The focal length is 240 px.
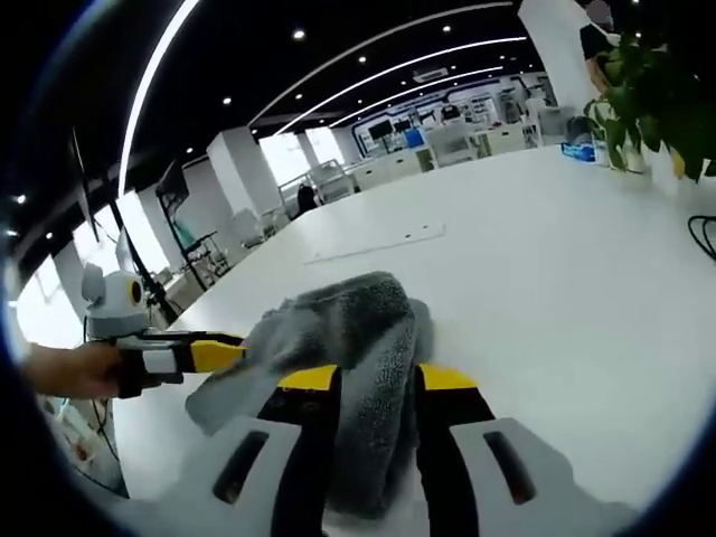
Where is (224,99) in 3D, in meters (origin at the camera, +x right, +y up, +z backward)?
(-2.238, 2.509, -2.446)

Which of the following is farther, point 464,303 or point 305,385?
point 464,303

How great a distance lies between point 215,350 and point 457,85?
6.91m

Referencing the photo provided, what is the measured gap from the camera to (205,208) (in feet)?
13.17

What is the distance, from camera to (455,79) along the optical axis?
14.788ft

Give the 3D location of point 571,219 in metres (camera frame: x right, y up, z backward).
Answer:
(0.271, 0.058, -0.230)

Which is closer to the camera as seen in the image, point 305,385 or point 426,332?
point 305,385

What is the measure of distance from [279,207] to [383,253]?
146.32 inches

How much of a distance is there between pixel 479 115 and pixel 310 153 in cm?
445.3

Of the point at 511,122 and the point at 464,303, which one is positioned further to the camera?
the point at 511,122

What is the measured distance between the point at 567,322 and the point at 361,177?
9.417 ft

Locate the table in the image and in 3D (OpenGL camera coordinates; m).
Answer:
[558,257], at (0.198, 0.005, -0.191)

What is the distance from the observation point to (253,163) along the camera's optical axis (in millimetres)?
3988

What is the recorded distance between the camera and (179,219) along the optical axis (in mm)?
1443

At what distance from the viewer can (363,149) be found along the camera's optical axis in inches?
236.60

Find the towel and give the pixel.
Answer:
(348, 336)

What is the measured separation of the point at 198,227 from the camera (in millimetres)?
3872

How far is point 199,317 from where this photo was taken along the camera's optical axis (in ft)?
1.56

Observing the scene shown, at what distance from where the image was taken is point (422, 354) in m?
0.18
